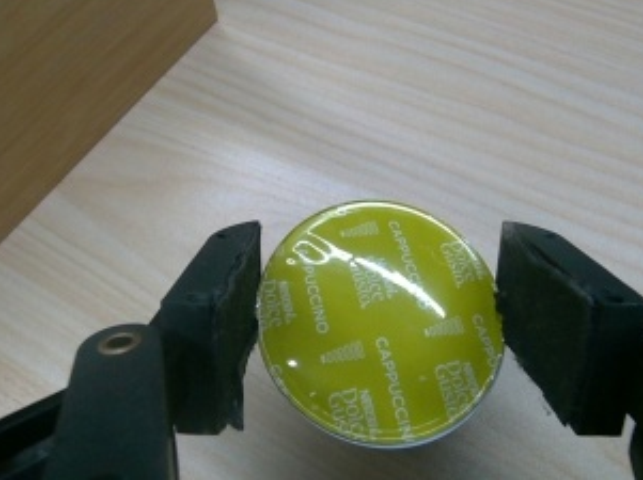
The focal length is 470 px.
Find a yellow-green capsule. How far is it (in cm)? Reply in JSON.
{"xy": [379, 321], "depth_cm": 8.2}
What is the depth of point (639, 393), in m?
0.07
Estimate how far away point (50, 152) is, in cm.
15.2
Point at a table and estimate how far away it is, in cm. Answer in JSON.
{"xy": [579, 97], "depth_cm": 18.2}
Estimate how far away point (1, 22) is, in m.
0.12
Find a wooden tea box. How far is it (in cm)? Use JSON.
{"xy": [16, 105], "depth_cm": 13.5}
